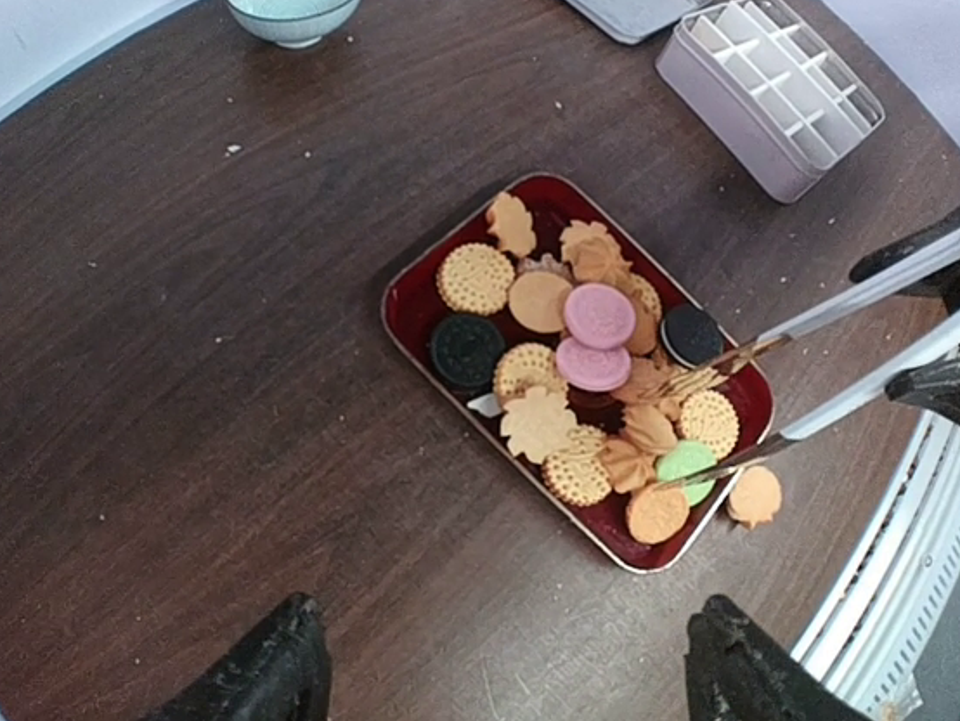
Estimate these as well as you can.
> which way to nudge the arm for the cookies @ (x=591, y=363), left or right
Right.
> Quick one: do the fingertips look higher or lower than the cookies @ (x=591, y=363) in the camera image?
Lower.
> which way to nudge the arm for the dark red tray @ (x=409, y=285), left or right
Left.
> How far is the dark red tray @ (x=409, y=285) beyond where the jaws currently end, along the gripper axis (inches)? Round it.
11 in.
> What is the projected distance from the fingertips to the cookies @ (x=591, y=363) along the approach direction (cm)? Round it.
24 cm.
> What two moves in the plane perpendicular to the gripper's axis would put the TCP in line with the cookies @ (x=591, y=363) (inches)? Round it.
Right 2 in / down 3 in.
